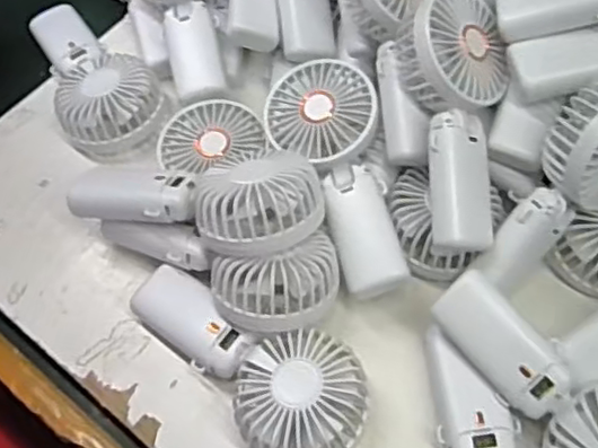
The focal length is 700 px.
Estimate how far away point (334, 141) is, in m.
0.487
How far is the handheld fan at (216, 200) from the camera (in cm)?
48.4
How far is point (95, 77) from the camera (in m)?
0.587
